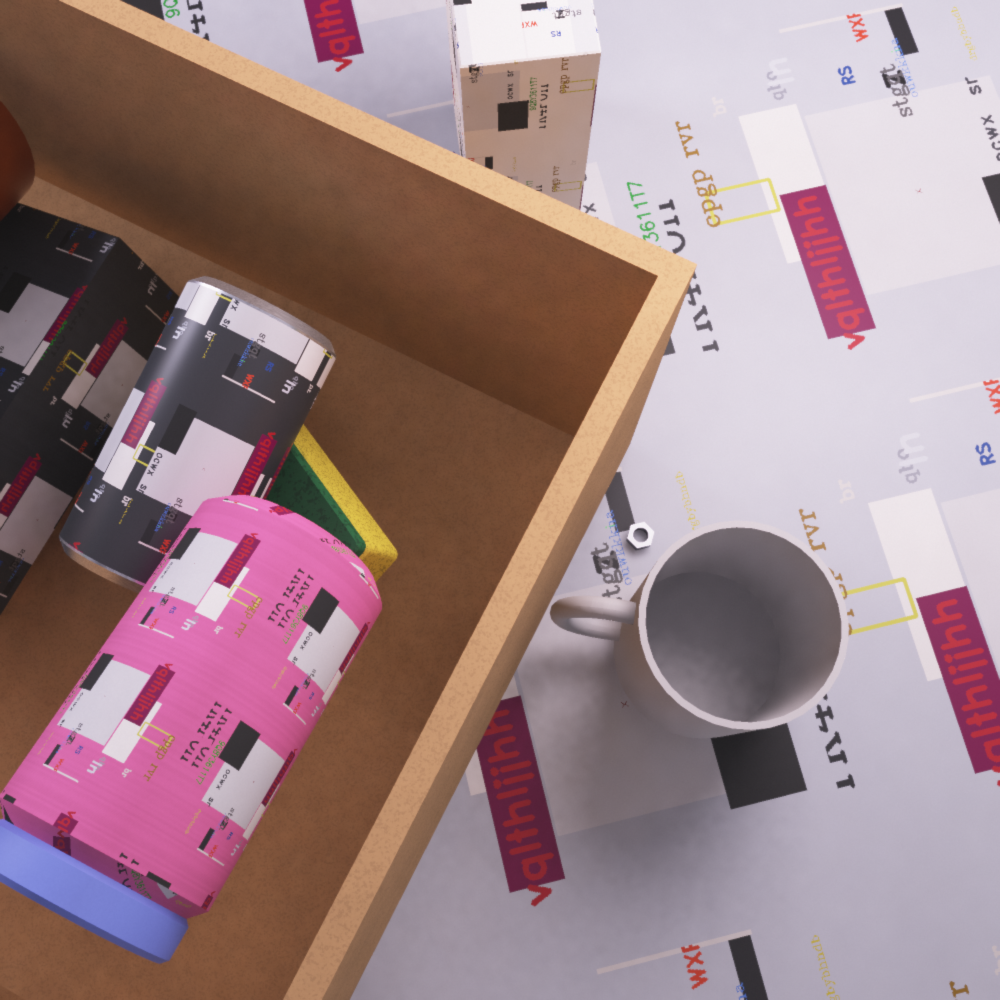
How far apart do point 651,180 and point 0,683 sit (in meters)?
0.456

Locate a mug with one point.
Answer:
(723,631)

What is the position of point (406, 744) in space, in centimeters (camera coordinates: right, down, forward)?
(-4.8, 12.6, 56.1)

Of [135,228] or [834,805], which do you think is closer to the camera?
[834,805]

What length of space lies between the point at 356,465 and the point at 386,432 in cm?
2.5

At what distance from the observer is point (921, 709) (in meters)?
0.567

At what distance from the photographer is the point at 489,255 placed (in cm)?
44.0

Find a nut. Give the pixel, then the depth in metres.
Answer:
(643, 528), 0.585 metres

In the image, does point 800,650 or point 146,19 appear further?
point 800,650

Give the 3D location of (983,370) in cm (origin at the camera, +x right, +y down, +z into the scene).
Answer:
(27.1, -7.3, 61.2)

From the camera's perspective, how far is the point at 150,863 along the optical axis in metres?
0.328

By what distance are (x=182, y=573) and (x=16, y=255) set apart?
0.248 meters

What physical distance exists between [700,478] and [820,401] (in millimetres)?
82

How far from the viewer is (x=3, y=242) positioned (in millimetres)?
532

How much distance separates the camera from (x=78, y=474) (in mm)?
539

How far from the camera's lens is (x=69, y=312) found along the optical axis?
50.1cm

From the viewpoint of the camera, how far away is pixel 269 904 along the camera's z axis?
1.779ft

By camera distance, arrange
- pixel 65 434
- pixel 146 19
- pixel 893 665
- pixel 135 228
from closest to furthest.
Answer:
pixel 146 19 < pixel 65 434 < pixel 893 665 < pixel 135 228

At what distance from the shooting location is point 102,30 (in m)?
0.423
